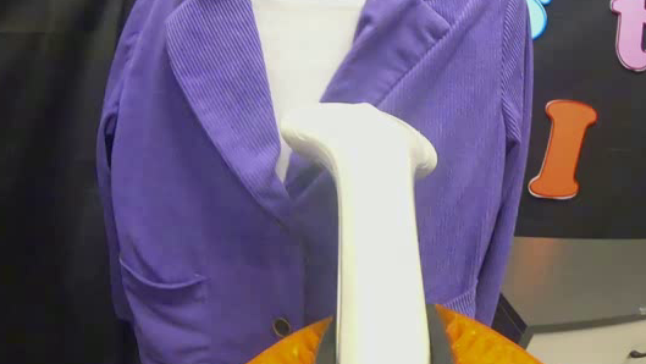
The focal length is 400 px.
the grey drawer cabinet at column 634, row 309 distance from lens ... 389 mm
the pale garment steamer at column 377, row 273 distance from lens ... 122 mm
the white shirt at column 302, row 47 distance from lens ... 356 mm
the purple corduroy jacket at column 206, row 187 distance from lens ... 370 mm
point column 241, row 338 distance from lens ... 384 mm
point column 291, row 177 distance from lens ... 351 mm
